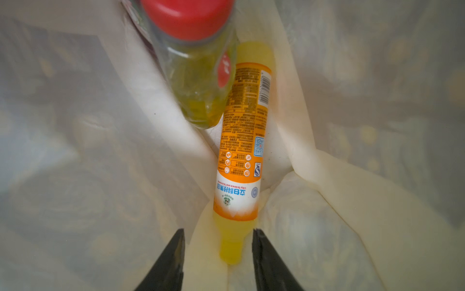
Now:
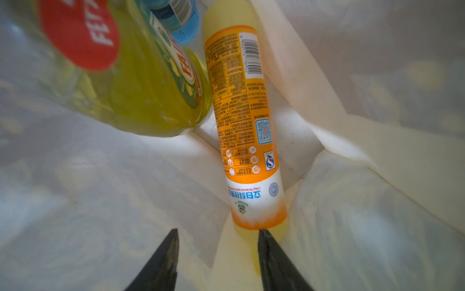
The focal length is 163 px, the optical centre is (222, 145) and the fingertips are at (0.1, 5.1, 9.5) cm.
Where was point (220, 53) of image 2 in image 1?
[244, 78]
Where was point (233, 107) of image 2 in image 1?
[243, 121]
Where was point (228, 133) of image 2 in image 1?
[232, 139]
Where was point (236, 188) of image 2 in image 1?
[226, 184]
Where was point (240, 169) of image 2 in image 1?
[235, 169]
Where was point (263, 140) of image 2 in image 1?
[257, 153]
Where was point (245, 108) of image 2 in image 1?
[251, 125]
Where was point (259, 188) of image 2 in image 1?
[245, 188]
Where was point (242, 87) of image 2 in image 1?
[253, 109]
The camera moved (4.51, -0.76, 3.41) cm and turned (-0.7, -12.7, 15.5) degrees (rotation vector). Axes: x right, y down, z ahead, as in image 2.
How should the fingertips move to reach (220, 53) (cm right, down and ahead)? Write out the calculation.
Same point in image 1: (244, 78)
Lens distortion: small
Corrected for the turn = (244, 78) rotated by (0.7, 12.7, -15.5) degrees = (262, 64)
Parallax in x = 262 - 220 = 42 px
Pixels from centre = 262 - 222 = 40 px
Depth = (focal length * move right - pixels from centre * move ahead) / parallax = (163 * 4.51 - 40 * 3.41) / 42 = (735.13 - 136.4) / 42 = 598.73 / 42 = 14.3 cm
Right of the camera: about -0.1 cm
Down from the camera: about -7.6 cm
Offset = (right, down, depth) - fingertips = (-0.1, -7.6, 14.3) - (0.1, 5.1, 9.5) = (-0.2, -12.7, 4.8) cm
Would closing now pinch that exact spot? no
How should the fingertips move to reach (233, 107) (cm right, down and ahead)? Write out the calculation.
Same point in image 1: (243, 121)
Lens distortion: small
Corrected for the turn = (243, 121) rotated by (0.7, 12.7, -15.5) degrees = (273, 108)
Parallax in x = 273 - 233 = 40 px
Pixels from centre = 273 - 222 = 51 px
Depth = (focal length * move right - pixels from centre * move ahead) / parallax = (163 * 4.51 - 51 * 3.41) / 40 = (735.13 - 173.91) / 40 = 561.22 / 40 = 14.0 cm
Right of the camera: about 1.0 cm
Down from the camera: about -3.1 cm
Offset = (right, down, depth) - fingertips = (1.0, -3.1, 14.0) - (0.1, 5.1, 9.5) = (0.9, -8.2, 4.5) cm
Would closing now pinch that exact spot? no
